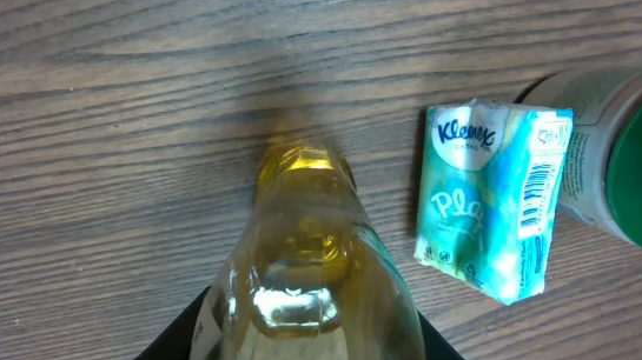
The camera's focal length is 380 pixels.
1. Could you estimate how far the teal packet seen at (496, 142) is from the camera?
About 5.6 inches.
